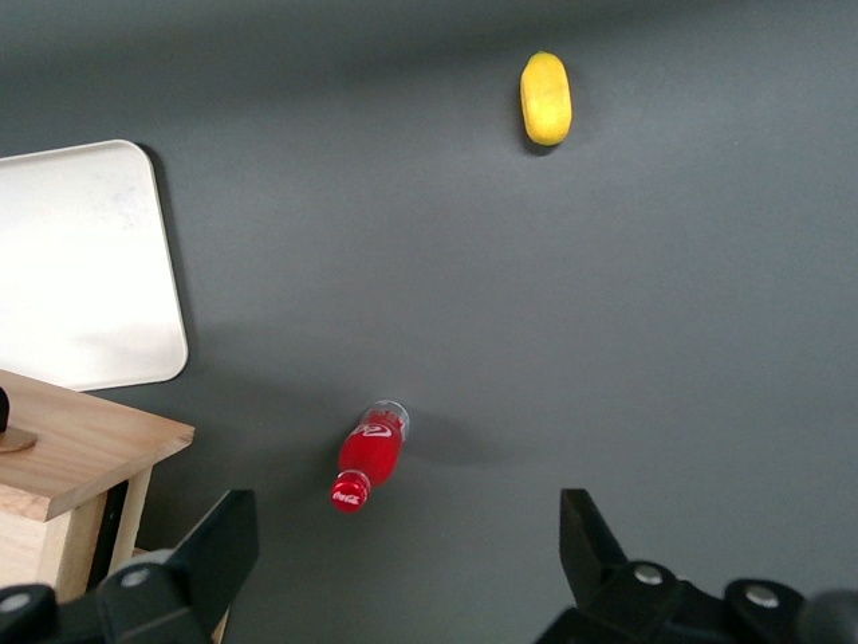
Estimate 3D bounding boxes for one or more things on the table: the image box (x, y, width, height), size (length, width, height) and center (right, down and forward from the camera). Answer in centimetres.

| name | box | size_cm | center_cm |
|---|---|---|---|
| red Coca-Cola bottle | [331, 400, 78, 113] | [5.1, 4.6, 17.9] | [-5.2, 11.7, 50.5] |

